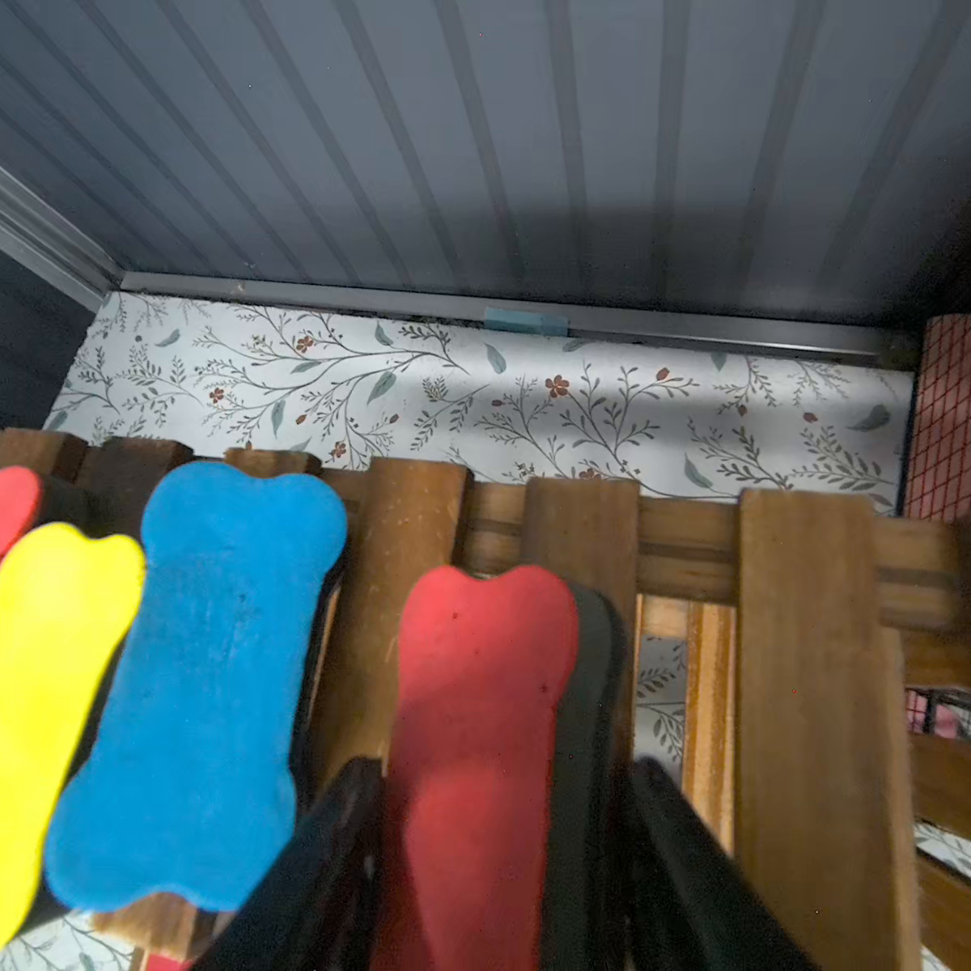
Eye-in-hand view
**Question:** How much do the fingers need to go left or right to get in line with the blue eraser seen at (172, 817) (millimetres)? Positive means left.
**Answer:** +57

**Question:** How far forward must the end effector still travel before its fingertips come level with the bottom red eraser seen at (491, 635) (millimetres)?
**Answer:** 9

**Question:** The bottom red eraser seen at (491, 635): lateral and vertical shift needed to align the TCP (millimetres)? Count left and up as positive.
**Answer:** [+3, +24]

